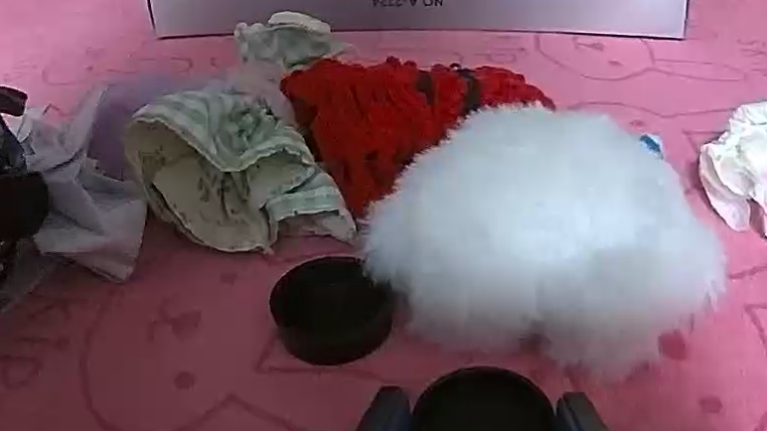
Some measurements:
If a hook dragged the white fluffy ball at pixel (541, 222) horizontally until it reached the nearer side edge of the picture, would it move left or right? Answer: Right.
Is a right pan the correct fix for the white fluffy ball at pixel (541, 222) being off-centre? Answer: Yes.
